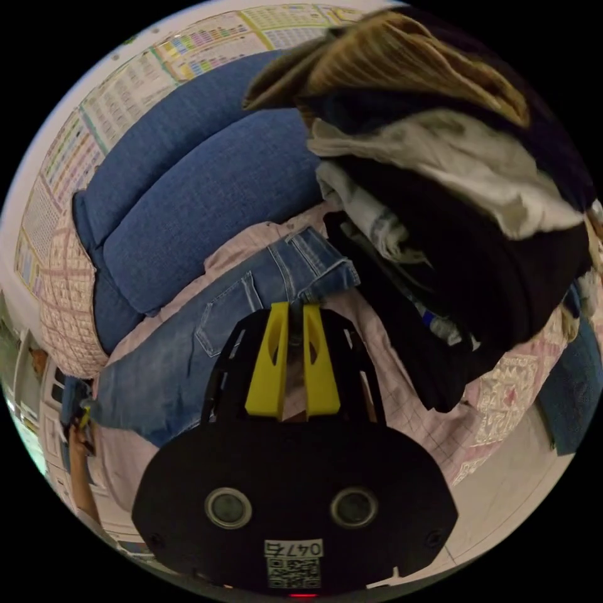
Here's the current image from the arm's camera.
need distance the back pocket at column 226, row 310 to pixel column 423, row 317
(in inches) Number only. 16.5
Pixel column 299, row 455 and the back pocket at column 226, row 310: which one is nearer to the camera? pixel column 299, row 455
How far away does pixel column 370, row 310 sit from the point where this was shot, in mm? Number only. 262
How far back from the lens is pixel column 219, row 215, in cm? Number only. 44.6
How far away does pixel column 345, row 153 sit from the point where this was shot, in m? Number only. 0.140
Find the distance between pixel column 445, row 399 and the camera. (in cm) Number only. 14.9
